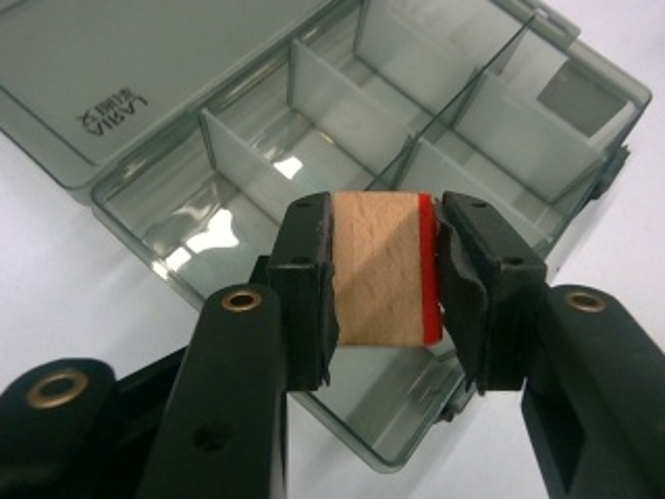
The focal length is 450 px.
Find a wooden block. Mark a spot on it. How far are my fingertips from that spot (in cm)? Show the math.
Where the fingertips would meet: pixel (395, 257), depth ≈ 11.2 cm
Wooden block: pixel (383, 221), depth ≈ 10.0 cm
Forward = object depth − fingertip depth = 10.0 − 11.2 = -1.2 cm
Right of the fingertips ≈ -0.4 cm
Down from the fingertips ≈ -0.8 cm
Total distance = √(forward² + right² + down²) = √((-1.2)² + (-0.4)² + (-0.8)²) = 1.5 cm
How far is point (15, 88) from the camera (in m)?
0.188
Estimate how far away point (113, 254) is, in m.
0.180
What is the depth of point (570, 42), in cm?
21.2
